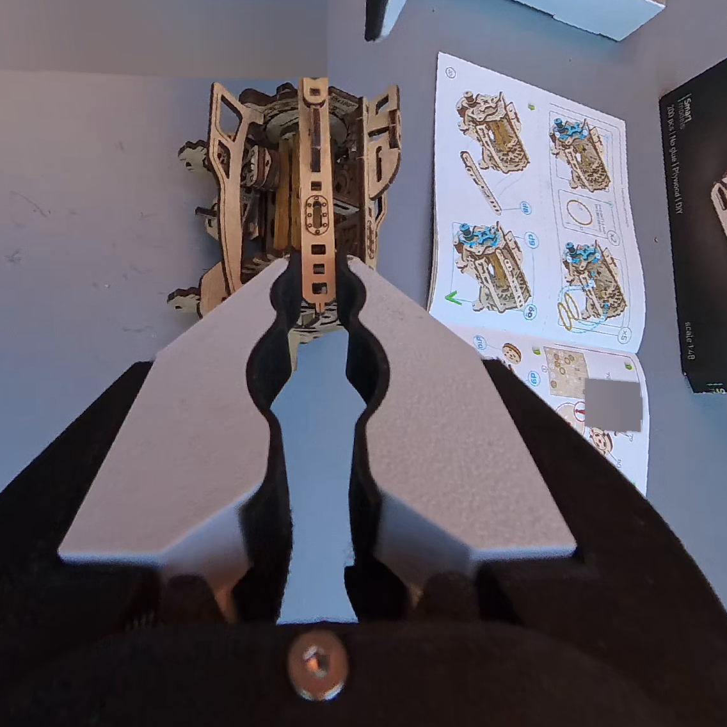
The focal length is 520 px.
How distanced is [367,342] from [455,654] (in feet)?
0.188

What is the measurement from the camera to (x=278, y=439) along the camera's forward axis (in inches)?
3.22

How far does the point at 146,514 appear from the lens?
0.069 meters

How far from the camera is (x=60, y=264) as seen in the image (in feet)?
0.626

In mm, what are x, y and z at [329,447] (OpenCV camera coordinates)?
(-17, 35, 233)

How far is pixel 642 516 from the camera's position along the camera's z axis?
0.074m

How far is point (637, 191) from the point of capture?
1.089ft

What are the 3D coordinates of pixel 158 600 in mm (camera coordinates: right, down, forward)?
(-25, 28, 64)

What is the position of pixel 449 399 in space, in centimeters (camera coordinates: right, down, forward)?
(1.4, 0.5, 8.9)

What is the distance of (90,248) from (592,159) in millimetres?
290

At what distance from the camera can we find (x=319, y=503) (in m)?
0.229

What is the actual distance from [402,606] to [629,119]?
0.323 m

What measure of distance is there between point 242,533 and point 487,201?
24.7 centimetres

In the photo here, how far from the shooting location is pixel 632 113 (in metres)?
0.337

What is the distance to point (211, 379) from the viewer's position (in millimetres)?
90

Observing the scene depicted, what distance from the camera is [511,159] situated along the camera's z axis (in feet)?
0.950
